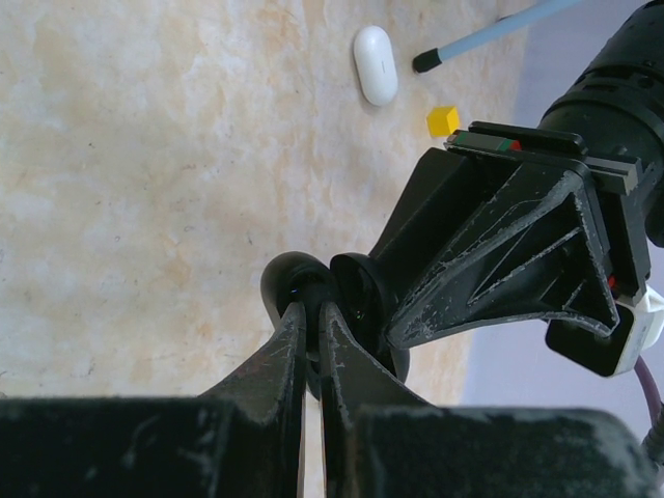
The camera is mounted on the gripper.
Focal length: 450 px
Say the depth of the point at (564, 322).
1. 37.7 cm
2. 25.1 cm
2.
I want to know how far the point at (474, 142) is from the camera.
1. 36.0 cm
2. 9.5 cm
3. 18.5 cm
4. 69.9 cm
3.
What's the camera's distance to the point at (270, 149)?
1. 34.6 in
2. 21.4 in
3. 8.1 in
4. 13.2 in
4.
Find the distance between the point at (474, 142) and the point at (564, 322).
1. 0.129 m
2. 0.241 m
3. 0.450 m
1.
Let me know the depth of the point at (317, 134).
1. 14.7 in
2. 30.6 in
1.
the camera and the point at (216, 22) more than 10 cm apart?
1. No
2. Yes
2.
